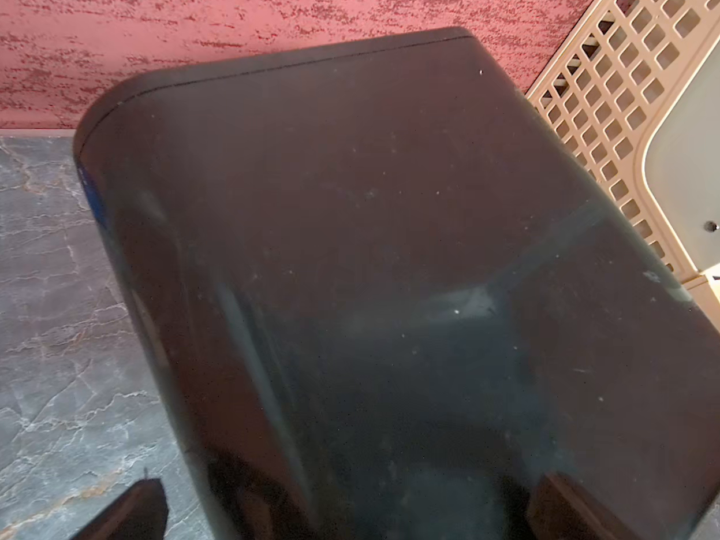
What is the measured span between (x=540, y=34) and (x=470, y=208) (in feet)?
1.124

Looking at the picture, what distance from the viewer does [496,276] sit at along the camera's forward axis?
0.441 ft

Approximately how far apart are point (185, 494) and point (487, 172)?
9.37 inches

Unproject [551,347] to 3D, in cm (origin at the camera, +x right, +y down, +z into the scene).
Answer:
(6.1, 2.3, 12.6)

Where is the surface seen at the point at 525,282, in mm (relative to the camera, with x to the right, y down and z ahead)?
(58, 4, 137)

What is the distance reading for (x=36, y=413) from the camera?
229 millimetres

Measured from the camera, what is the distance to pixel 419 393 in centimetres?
10.4

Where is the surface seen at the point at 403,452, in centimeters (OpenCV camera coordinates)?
(1.1, 4.2, 9.5)

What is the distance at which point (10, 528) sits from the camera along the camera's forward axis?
0.669ft

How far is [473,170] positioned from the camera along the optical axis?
156 millimetres

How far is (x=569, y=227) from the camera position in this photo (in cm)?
15.7

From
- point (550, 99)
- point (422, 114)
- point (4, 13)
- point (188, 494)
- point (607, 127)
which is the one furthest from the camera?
point (550, 99)

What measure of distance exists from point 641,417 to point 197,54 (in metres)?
0.358

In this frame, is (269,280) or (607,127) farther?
(607,127)

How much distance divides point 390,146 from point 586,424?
0.352 ft

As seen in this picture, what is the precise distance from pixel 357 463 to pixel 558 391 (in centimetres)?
6.6

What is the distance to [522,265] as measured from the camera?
0.461 feet

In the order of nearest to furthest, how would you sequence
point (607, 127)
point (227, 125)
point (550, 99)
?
point (227, 125)
point (607, 127)
point (550, 99)

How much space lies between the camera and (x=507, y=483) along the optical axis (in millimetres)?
99

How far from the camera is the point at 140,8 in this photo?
0.902ft

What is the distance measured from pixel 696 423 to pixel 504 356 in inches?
2.73

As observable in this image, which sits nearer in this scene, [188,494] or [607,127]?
[188,494]

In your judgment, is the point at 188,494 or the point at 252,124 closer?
the point at 252,124
